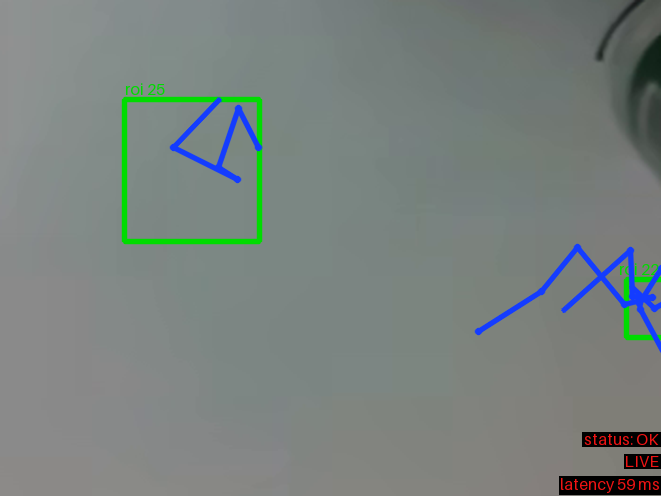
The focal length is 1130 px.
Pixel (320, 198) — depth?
37 cm

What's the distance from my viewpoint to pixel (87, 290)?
39 cm

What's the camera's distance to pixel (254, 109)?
35 cm

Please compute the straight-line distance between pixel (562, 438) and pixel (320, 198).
14 cm

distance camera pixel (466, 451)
44 cm

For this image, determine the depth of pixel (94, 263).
38 cm

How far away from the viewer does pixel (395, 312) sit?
40 cm

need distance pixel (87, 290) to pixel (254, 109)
9 cm

